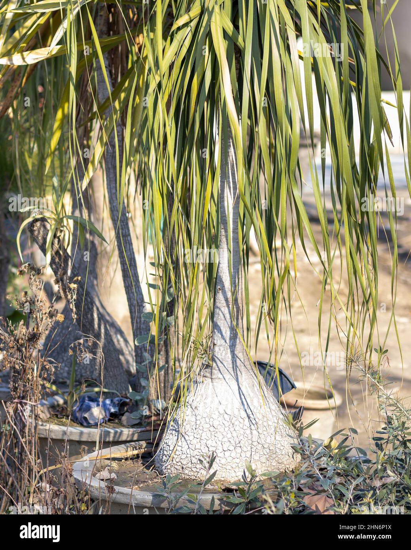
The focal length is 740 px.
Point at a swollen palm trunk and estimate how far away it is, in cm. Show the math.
Location: (230, 378)
Endpoints: (227, 476), (230, 130)
Span in pixels = sqrt((230 - 227)^2 + (476 - 130)^2) = 346 px
Physical span ≈ 94.1 cm
Depth = focal length * physical span / span in pixels = 740 * 94.1 / 346 = 201.3 cm
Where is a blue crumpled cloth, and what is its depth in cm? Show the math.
Location: (95, 410)
Endpoints: (71, 416), (127, 401)
Span in pixels = sqrt((127 - 71)^2 + (416 - 401)^2) = 58 px
Physical span ≈ 19.4 cm
Depth = focal length * physical span / span in pixels = 740 * 19.4 / 58 = 247.5 cm
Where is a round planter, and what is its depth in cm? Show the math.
Location: (131, 495)
Endpoints: (72, 475), (229, 510)
Span in pixels = sqrt((229 - 72)^2 + (510 - 475)^2) = 161 px
Physical span ≈ 41.0 cm
Depth = focal length * physical span / span in pixels = 740 * 41.0 / 161 = 188.4 cm
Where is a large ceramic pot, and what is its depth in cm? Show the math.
Location: (314, 407)
Endpoints: (294, 388), (335, 428)
Span in pixels = sqrt((335 - 294)^2 + (428 - 388)^2) = 57 px
Physical span ≈ 21.6 cm
Depth = focal length * physical span / span in pixels = 740 * 21.6 / 57 = 280.4 cm
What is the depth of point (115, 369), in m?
2.696
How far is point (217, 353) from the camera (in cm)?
206.6
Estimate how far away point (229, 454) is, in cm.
198.1
